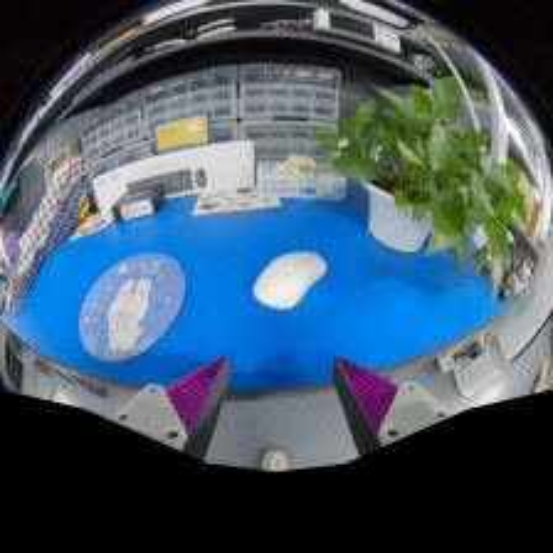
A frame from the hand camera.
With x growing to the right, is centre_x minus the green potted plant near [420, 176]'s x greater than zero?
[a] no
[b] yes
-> a
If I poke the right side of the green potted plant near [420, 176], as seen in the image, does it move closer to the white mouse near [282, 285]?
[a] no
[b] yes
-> b
